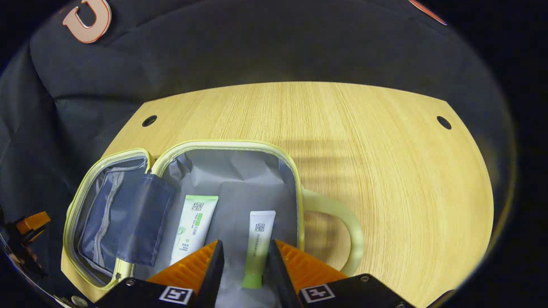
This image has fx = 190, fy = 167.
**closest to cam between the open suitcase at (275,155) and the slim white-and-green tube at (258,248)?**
The slim white-and-green tube.

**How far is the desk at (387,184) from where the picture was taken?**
About 24.7 centimetres.

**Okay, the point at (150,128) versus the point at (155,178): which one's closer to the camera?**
The point at (155,178).

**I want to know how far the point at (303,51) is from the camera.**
About 33.7 centimetres.

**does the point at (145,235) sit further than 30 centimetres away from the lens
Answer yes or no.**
No.

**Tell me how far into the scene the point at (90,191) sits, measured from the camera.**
About 21.1 centimetres.

